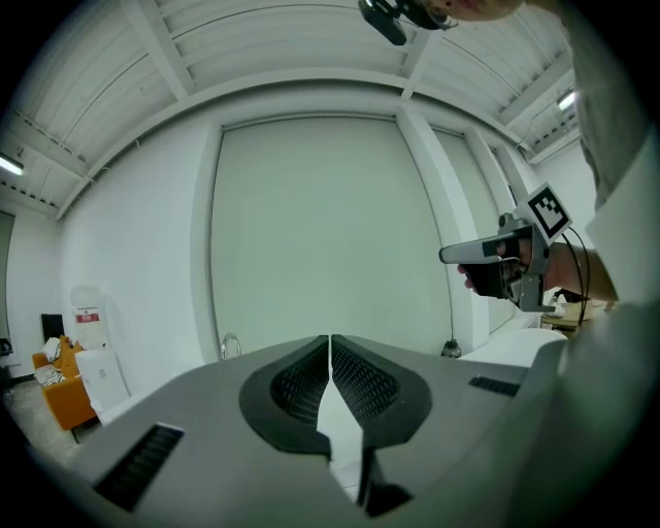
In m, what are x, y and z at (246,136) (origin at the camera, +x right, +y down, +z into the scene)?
(-0.665, -1.008, 0.951)

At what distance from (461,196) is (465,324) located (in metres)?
0.907

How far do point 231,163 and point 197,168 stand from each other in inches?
10.47

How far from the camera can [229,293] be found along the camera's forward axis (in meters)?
0.792

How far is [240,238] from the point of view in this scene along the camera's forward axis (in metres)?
0.841

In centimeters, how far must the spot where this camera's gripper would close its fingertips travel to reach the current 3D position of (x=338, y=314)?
76.6

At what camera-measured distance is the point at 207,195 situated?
0.818m

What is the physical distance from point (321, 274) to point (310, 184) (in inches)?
22.95

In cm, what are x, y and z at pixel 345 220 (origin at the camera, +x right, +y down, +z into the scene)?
(9.4, -25.8, 91.9)

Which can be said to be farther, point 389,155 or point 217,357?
point 389,155

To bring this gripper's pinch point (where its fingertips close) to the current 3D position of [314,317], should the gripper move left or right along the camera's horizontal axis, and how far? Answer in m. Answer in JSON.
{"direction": "left", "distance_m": 0.098}

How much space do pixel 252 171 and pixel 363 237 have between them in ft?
2.862

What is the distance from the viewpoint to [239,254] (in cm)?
82.8

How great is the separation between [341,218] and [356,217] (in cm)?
9.2

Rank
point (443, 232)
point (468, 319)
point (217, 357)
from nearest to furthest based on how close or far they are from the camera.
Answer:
point (217, 357), point (468, 319), point (443, 232)

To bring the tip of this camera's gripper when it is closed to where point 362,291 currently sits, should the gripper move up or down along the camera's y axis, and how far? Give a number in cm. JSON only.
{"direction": "down", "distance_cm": 11.1}

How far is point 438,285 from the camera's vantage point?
3.089ft

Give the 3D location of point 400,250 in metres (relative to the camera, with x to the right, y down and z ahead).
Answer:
(0.445, -0.080, 0.935)

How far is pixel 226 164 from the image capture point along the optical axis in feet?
2.956

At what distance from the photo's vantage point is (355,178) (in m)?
0.972

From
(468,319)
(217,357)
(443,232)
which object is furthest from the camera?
(443,232)

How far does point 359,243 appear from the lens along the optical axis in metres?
0.907

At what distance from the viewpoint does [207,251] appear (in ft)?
2.628

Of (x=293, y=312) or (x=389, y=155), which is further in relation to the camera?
(x=389, y=155)

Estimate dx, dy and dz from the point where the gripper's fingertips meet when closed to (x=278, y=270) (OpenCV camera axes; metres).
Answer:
(-0.294, -0.009, 0.728)

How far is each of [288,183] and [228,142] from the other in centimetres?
70.8

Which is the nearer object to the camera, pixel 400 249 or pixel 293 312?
pixel 293 312
